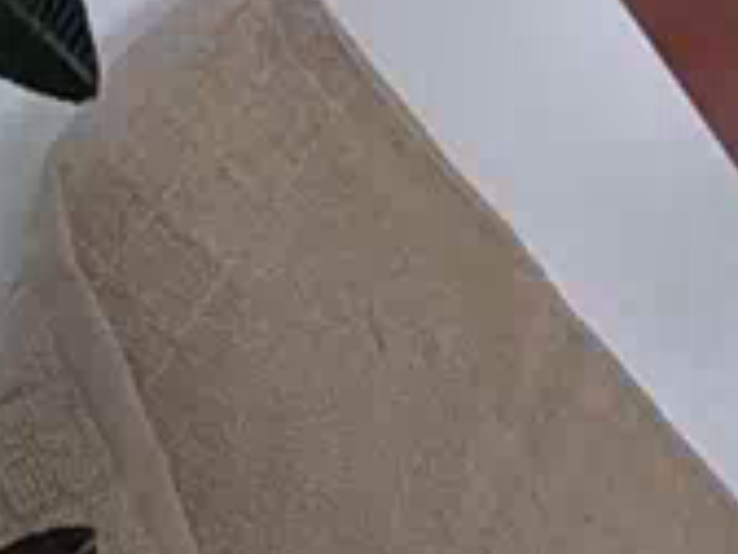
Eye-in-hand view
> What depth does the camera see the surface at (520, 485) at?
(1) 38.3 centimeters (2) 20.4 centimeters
1
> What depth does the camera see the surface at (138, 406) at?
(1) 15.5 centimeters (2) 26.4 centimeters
2
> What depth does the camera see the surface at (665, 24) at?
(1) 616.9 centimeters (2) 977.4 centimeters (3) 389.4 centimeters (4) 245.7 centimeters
4
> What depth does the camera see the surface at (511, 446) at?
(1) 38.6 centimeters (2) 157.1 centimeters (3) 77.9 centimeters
1
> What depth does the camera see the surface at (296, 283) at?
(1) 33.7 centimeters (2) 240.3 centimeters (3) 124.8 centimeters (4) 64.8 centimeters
1
